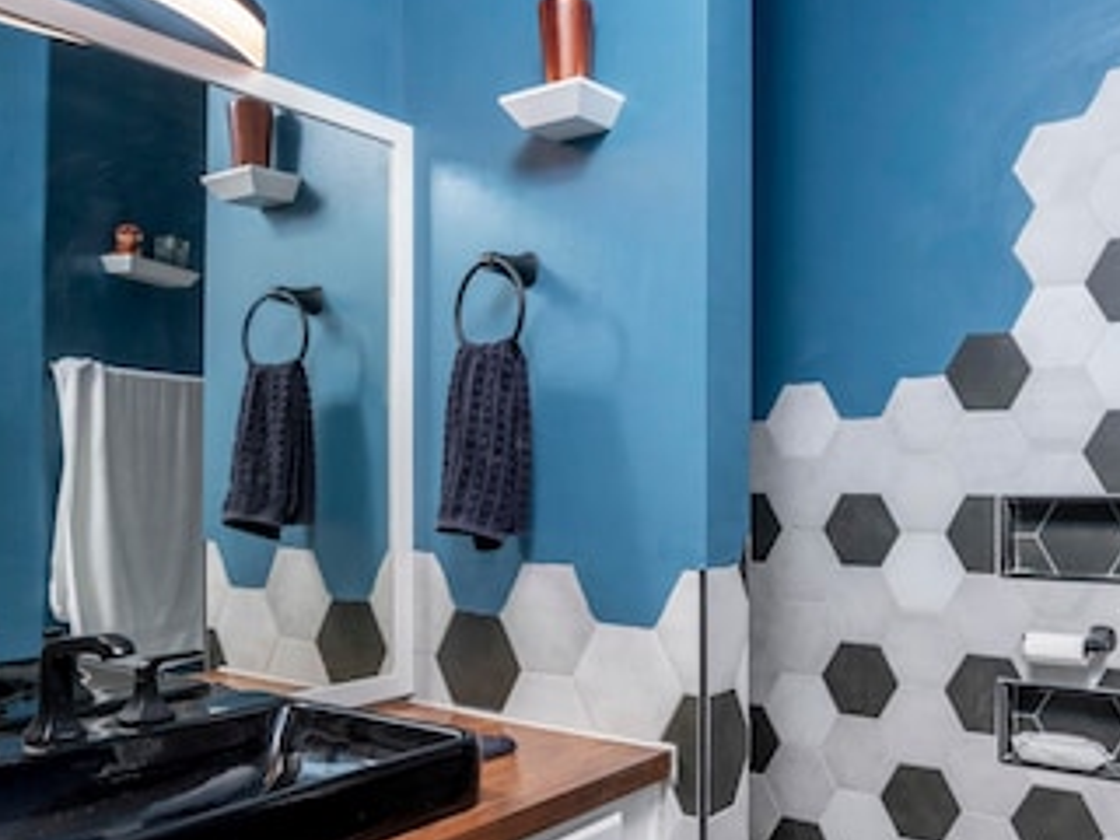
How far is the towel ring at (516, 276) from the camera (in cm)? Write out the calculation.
Edges: (514, 253), (514, 340)
Real size: about 14.1 cm
Apparent size = 340 - 253 = 87 px
Focal length: about 1050 px
Depth = focal length * real size / apparent size = 1050 * 14.1 / 87 = 170.2 cm
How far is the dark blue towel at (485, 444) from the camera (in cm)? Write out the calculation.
Edges: (499, 339), (485, 548)
Real size: about 32.4 cm
Apparent size = sqrt((499 - 485)^2 + (548 - 339)^2) = 209 px
Depth = focal length * real size / apparent size = 1050 * 32.4 / 209 = 162.8 cm
